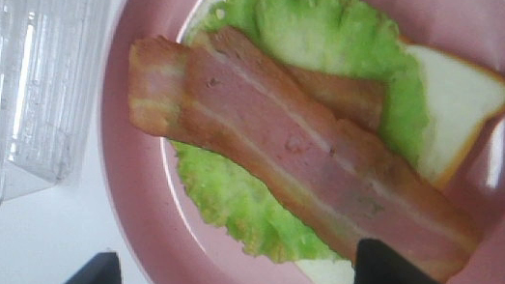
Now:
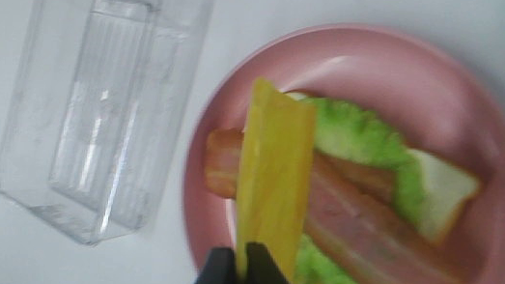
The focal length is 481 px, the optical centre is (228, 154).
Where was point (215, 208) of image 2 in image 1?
[150, 150]
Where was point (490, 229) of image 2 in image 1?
out of view
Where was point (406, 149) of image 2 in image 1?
[404, 46]
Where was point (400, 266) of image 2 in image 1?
[392, 220]
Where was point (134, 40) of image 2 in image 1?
out of view
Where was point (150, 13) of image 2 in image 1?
out of view
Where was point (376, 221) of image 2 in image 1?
[357, 157]
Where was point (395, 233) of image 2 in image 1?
[385, 173]
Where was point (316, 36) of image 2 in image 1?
out of view
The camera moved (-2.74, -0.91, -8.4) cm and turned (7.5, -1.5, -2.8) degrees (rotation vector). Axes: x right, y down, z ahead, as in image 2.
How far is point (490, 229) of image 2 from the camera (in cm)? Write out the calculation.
Match in image 1: out of view, so can't triangulate
Depth ≈ 24.8 cm
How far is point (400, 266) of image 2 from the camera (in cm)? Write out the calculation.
Match in image 1: (392, 220)
Lens distortion: small
Without the rotation = (392, 220) rotated by (-7.5, 1.5, 2.8) degrees = (406, 295)
Shift in y = 295 − 266 = 29 px
Pixels from centre = 295 − 154 = 141 px
Depth = (focal length × move down − pixels from centre × move ahead) / shift = (481 × (-0.91) − 141 × (-8.4)) / 29 = (-437.71 − (-1184.4)) / 29 = 746.69 / 29 = 25.7 cm
